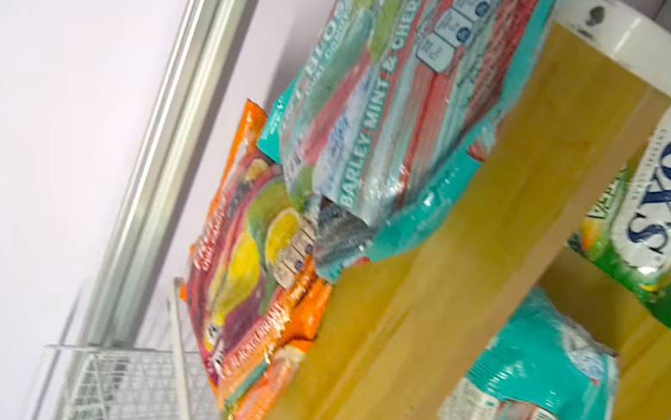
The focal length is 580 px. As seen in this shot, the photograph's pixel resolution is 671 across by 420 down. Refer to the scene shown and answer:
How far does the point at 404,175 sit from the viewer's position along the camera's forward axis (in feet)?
0.583

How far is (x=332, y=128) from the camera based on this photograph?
0.645 feet

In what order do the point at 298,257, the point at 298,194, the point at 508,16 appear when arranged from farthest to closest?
the point at 298,257, the point at 298,194, the point at 508,16

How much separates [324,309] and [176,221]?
0.195 m

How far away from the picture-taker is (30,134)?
0.379 metres

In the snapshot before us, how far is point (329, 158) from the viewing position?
193 millimetres

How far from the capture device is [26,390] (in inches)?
18.36

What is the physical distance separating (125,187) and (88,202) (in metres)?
0.027

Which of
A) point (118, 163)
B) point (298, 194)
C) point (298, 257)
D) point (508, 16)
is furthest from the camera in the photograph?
point (118, 163)

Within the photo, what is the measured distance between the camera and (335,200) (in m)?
0.189

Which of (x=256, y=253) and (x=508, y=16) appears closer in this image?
(x=508, y=16)

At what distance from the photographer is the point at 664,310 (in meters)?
0.297

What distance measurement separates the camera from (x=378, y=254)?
19.1 cm

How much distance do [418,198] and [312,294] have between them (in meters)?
0.095

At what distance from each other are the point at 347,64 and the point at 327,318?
120 mm

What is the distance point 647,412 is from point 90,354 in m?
0.380

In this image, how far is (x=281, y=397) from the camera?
0.301m

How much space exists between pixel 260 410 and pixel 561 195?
0.170m

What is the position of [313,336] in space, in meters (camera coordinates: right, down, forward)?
(-0.010, 0.052, 0.270)

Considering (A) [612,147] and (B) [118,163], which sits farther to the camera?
(B) [118,163]

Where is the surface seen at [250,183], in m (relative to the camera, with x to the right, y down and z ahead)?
(-0.045, -0.014, 0.303)

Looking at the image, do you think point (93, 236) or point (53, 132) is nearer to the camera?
point (53, 132)

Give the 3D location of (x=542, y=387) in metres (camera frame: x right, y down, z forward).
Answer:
(0.120, 0.095, 0.351)
